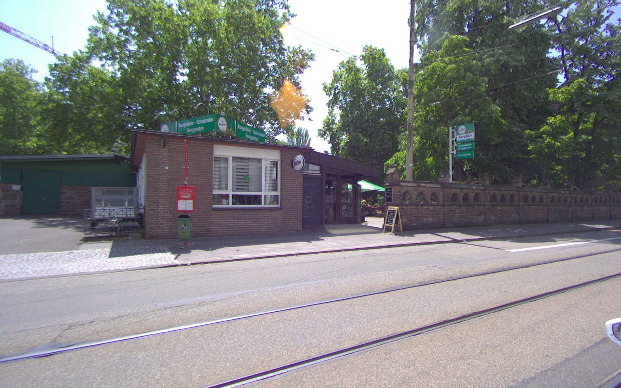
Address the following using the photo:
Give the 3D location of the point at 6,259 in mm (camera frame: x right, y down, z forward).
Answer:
(-7053, 1394, 7325)

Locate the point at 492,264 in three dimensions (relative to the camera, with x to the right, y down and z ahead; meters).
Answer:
(4.11, 1.51, 7.30)

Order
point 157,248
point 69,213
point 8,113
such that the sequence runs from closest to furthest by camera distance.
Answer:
point 157,248
point 69,213
point 8,113

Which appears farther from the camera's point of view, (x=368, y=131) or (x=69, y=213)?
(x=368, y=131)

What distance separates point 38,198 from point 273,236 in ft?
59.2

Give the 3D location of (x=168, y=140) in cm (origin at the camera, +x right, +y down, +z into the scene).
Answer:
(-487, -180, 1072)

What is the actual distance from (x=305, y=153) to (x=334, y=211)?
11.8 feet

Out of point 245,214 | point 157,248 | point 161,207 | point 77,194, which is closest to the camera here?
point 157,248

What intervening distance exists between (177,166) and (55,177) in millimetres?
15126

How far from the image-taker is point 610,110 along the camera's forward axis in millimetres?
28112

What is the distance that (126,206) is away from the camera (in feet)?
37.2

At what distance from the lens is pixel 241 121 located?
12716 mm

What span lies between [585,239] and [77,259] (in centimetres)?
1712

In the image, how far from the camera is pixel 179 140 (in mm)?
10897

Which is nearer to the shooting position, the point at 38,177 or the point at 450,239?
the point at 450,239

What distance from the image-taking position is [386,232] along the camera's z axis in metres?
13.1

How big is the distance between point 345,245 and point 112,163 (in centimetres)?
1930

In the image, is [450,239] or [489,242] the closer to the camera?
[489,242]

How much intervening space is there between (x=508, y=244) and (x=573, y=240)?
3.59 meters

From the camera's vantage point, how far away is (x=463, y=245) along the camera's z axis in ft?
34.2

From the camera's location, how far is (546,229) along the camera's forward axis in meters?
16.4

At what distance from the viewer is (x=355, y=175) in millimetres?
16413

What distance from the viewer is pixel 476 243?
10.9m
